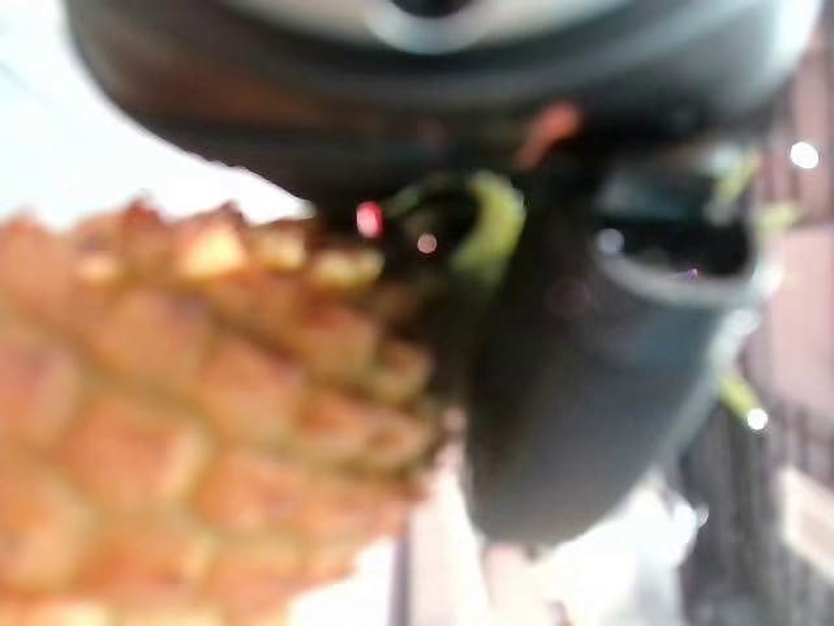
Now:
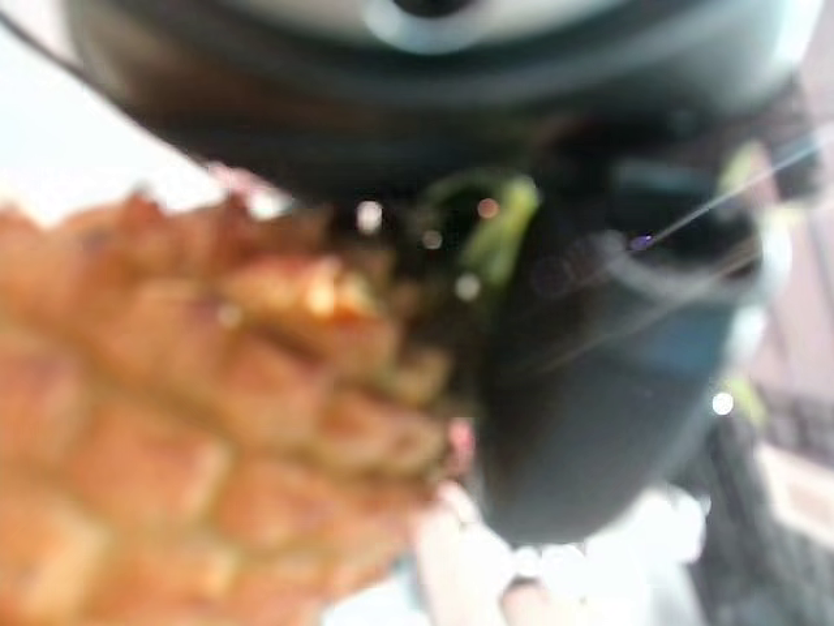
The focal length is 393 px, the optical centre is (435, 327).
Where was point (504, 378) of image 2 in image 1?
on the gripper
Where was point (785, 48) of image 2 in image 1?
on the gripper
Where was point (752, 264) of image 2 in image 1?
on the gripper
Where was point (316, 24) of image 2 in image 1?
on the gripper
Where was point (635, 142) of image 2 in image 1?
on the gripper
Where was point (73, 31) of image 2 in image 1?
on the gripper
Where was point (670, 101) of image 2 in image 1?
on the gripper
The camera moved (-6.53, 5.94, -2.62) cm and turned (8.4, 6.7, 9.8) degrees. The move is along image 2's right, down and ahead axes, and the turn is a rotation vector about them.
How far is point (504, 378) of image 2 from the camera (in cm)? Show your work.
Match in image 1: it moves with the camera, so can't triangulate
Depth by eye ≈ 6.5 cm
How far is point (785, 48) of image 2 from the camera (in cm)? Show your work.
Match in image 1: it moves with the camera, so can't triangulate
Depth by eye ≈ 4.0 cm
